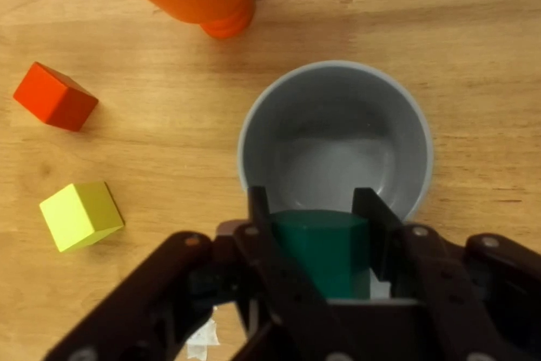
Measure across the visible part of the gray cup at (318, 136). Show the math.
Real span: about 8.4 cm
Opposite edges: (241, 132), (431, 143)
Span in pixels = sqrt((431 - 241)^2 + (143 - 132)^2) = 190 px
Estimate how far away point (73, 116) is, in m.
0.27
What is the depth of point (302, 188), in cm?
23.8
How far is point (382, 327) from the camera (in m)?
0.09
